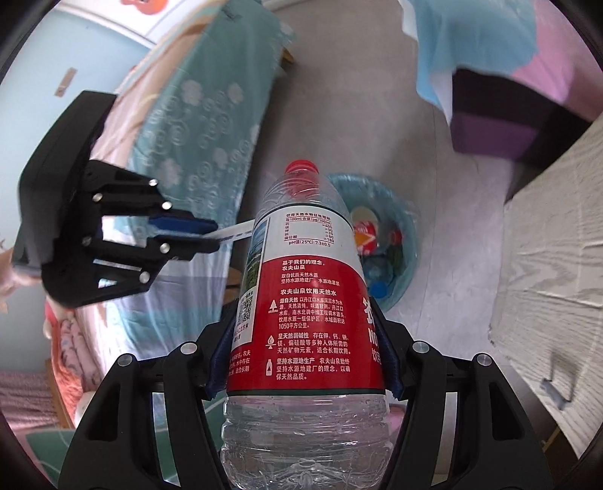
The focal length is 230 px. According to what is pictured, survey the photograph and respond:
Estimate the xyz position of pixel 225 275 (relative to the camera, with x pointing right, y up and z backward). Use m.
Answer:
(-0.223, -0.077, -0.630)

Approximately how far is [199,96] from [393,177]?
0.55 metres

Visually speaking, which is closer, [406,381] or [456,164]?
[406,381]

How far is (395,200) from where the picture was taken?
1.009 feet

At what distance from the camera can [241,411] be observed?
0.06 m

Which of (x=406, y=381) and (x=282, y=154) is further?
(x=282, y=154)

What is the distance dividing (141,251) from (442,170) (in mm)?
626

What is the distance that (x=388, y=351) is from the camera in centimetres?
8.3

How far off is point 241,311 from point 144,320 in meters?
0.49

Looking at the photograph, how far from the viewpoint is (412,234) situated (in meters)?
0.30

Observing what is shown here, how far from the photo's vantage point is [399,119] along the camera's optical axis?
554 millimetres

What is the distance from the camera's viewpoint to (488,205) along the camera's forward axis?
44.0 cm

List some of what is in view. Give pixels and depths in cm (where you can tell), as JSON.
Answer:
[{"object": "purple box", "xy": [490, 132]}, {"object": "bin", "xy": [409, 226], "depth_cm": 30.0}, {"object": "empty clear water bottle", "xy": [307, 294]}]

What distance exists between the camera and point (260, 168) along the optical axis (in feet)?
2.49

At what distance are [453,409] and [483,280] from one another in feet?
1.19

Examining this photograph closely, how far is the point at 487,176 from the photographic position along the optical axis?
44.0cm

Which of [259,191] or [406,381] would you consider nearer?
[406,381]

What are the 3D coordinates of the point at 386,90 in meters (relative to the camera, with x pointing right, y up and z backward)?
(0.258, 0.492, -0.572)
